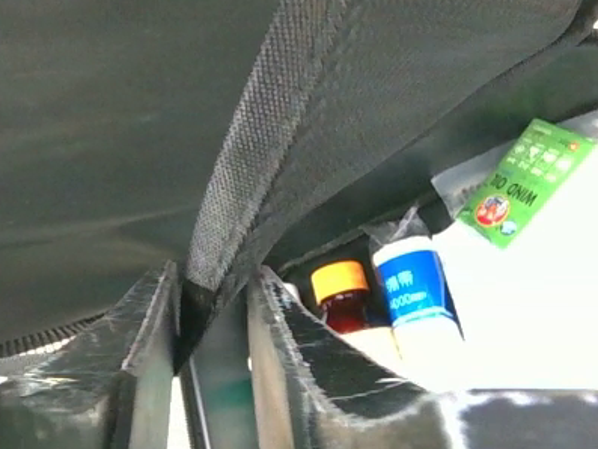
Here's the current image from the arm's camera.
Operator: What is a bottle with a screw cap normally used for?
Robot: Holding liquids or pills
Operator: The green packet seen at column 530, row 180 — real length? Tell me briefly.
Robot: Approximately 6.0 cm.
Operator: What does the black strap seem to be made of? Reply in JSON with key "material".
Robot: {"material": "woven fabric"}
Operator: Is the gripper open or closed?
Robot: The gripper looks partly open, with a gap between its two fingers.
